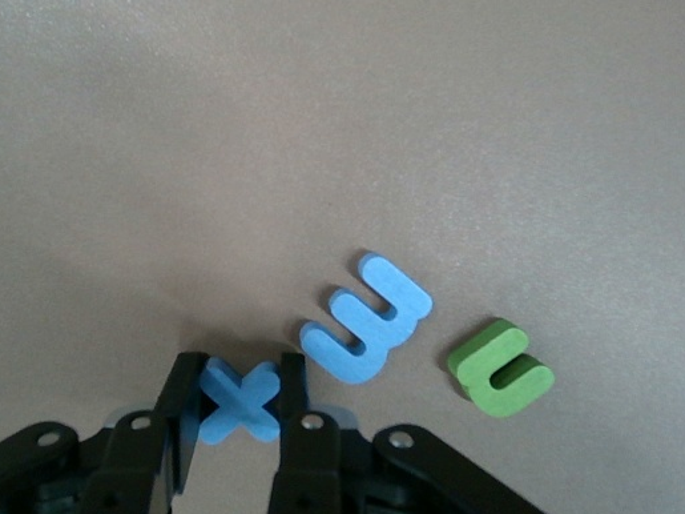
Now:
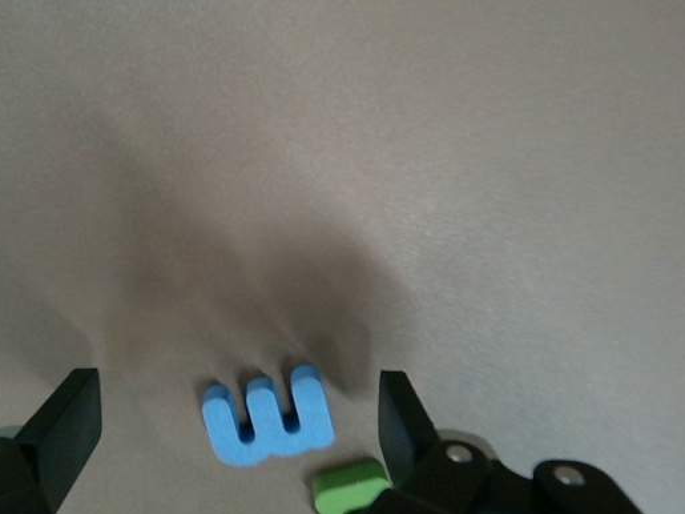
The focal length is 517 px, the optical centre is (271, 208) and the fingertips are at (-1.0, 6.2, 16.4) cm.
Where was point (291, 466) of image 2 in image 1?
[417, 352]
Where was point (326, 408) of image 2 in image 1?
[405, 276]
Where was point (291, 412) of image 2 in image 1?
[381, 303]
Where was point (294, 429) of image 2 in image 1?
[393, 314]
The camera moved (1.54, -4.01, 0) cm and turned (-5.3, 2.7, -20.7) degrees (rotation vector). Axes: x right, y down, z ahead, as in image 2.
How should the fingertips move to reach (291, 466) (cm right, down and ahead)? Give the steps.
Match in image 1: (417, 352)
Lens distortion: small
Corrected for the turn = (417, 352) rotated by (5.3, -2.7, 20.7) degrees = (339, 338)
Shift in y = 338 - 466 = -128 px
Pixels from centre = 338 - 208 = 130 px
Depth = (focal length * move down - pixels from centre * move ahead) / shift = (517 * (-4.01) - 130 * 0) / (-128) = (-2073.17 - 0) / (-128) = -2073.17 / (-128) = 16.2 cm
Right of the camera = (x - centre x) * depth / focal length = (291 - 271) * 16.2 / 517 = 0.6 cm
Down from the camera = (y - centre y) * depth / focal length = (466 - 208) * 16.2 / 517 = 8.1 cm
From the fingertips = (right, down, depth) - fingertips = (0.6, 8.1, 16.2) - (-1.0, 6.2, 16.4) = (1.6, 1.9, -0.2) cm
Between the fingers? no
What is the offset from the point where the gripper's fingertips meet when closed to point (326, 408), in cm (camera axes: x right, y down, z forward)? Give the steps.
Match in image 1: (405, 276)
Lens distortion: small
Corrected for the turn = (405, 276) rotated by (5.3, -2.7, 20.7) degrees = (355, 266)
Shift in y = 266 - 408 = -142 px
Pixels from centre = 266 - 208 = 58 px
Depth = (focal length * move down - pixels from centre * move ahead) / shift = (517 * (-4.01) - 58 * 0) / (-142) = (-2073.17 - 0) / (-142) = -2073.17 / (-142) = 14.6 cm
Right of the camera = (x - centre x) * depth / focal length = (326 - 271) * 14.6 / 517 = 1.6 cm
Down from the camera = (y - centre y) * depth / focal length = (408 - 208) * 14.6 / 517 = 5.6 cm
From the fingertips = (right, down, depth) - fingertips = (1.6, 5.6, 14.6) - (-1.0, 6.2, 16.4) = (2.6, -0.6, -1.8) cm
Between the fingers? maybe
